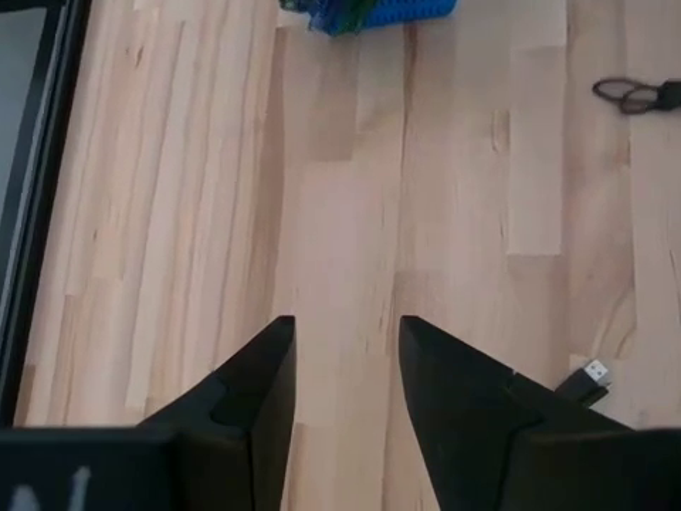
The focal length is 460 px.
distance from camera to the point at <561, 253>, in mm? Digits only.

385

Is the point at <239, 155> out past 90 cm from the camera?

no

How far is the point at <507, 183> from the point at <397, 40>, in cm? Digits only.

17.7

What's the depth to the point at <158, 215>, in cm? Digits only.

46.3

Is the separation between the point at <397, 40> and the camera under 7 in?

no

